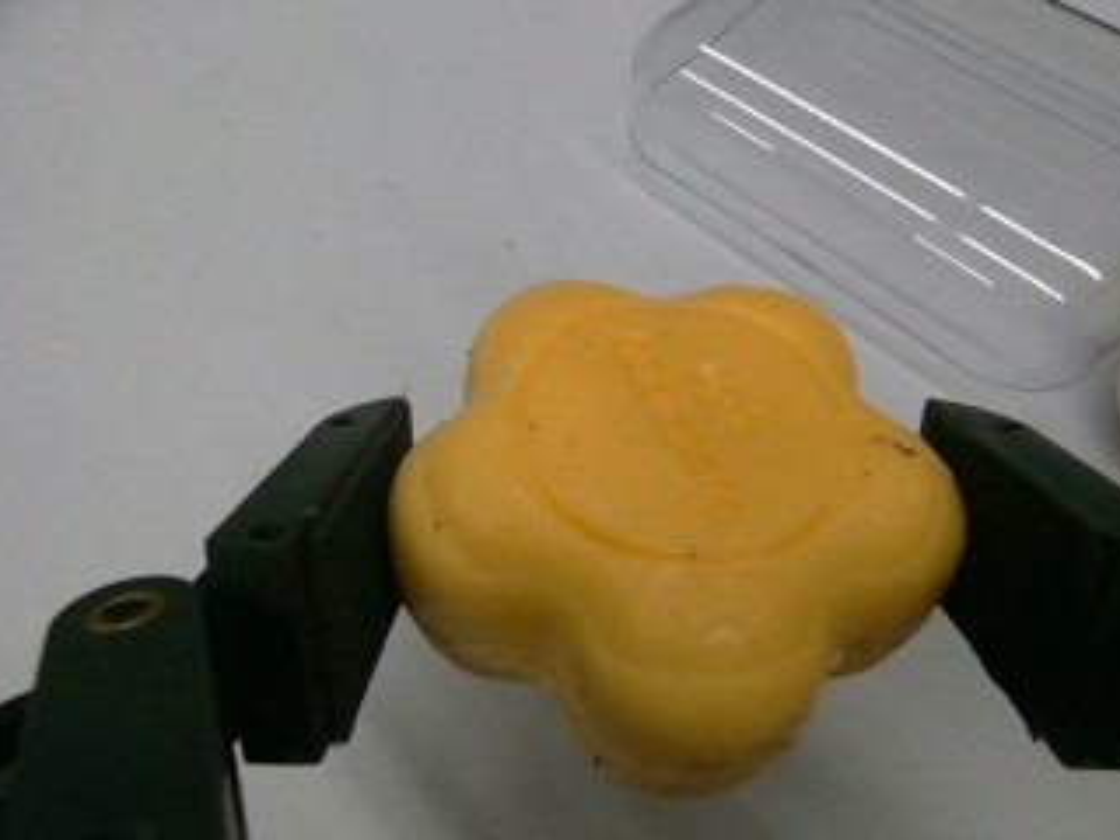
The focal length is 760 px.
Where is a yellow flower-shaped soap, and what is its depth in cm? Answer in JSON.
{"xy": [677, 530], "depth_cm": 6.9}
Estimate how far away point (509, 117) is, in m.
0.203
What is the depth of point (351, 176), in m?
0.194
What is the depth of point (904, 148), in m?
0.197
